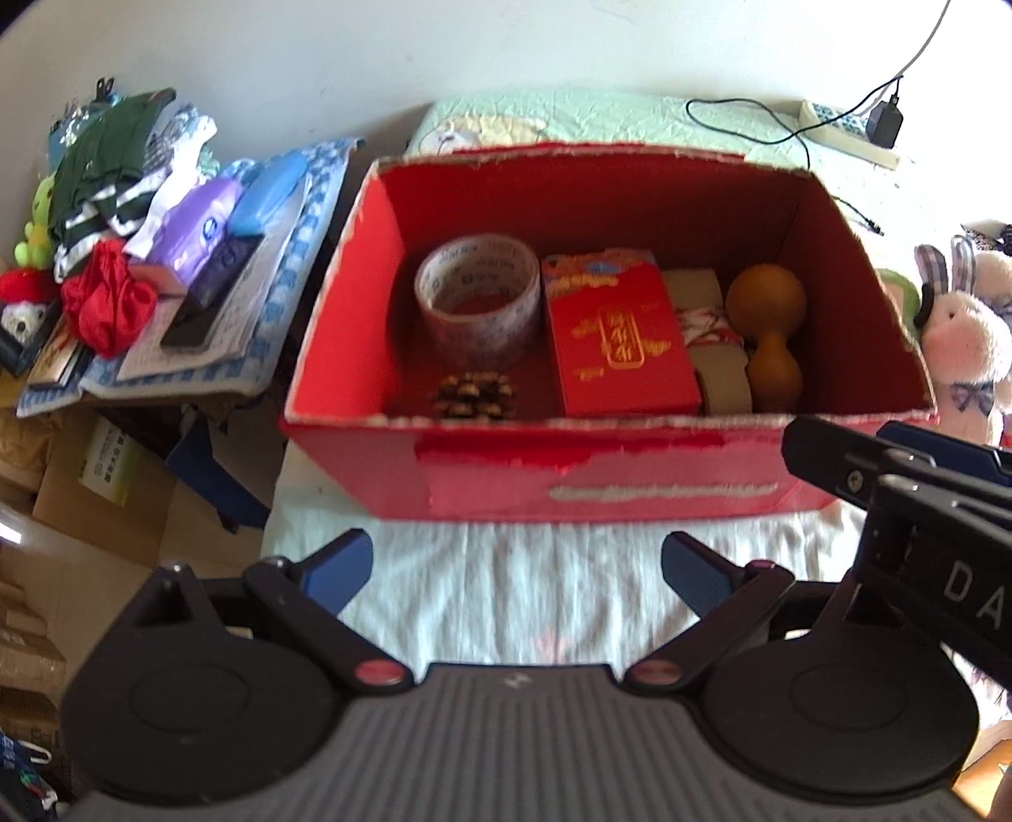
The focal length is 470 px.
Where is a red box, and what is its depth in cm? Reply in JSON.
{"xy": [623, 361], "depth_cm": 26.7}
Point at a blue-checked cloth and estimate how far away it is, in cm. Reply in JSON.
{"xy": [247, 375], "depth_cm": 36.6}
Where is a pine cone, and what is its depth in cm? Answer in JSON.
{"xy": [475, 395], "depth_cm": 25.9}
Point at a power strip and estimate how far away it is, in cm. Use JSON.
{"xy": [845, 135], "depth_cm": 44.0}
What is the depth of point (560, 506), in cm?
23.9
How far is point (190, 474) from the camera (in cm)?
75.9
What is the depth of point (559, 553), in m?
0.264
